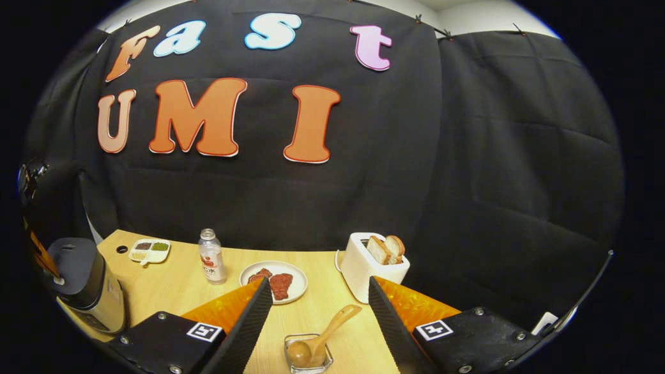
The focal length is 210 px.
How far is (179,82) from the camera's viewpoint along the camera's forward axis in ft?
1.57

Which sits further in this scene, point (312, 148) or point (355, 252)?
point (312, 148)

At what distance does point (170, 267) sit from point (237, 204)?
36.0 centimetres

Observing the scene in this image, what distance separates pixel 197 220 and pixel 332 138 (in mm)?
612

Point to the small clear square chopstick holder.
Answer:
(308, 356)

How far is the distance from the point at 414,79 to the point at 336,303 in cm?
98.2

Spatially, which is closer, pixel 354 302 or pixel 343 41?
pixel 354 302

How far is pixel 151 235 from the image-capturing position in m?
0.59

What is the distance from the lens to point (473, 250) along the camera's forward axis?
601 millimetres

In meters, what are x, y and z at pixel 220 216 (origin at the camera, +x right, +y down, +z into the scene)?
(-0.411, 0.122, 0.667)

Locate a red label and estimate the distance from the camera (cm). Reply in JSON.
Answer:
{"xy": [210, 257], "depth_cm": 43.1}

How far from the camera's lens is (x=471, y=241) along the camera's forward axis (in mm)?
616

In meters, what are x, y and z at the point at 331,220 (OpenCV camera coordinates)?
(-0.004, 0.152, 0.804)

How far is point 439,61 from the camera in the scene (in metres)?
0.73

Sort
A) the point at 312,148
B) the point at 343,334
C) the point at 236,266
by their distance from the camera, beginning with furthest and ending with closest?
1. the point at 312,148
2. the point at 236,266
3. the point at 343,334

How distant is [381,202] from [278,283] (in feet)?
1.79

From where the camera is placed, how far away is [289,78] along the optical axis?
0.60 meters

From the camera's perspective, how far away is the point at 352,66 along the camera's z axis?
0.65 meters

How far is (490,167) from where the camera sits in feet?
1.89
